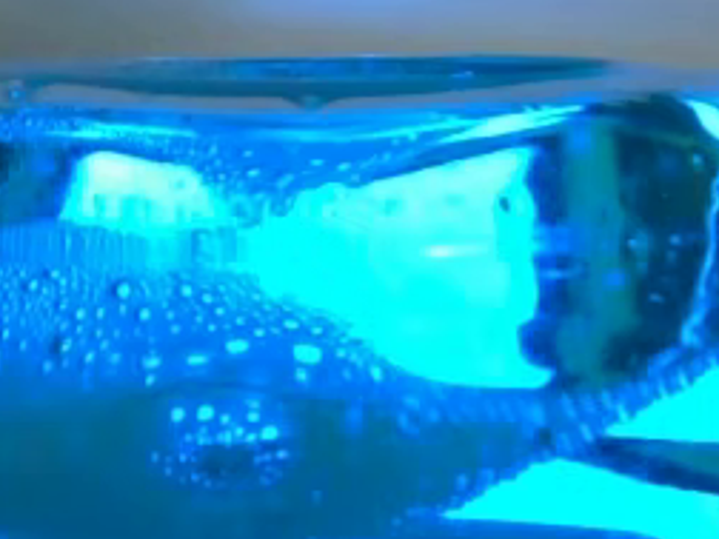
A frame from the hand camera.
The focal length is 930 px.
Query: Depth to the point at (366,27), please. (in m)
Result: Approx. 0.186 m
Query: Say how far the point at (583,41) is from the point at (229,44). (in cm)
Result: Approx. 7.1 cm
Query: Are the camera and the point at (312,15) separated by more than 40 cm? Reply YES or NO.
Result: NO
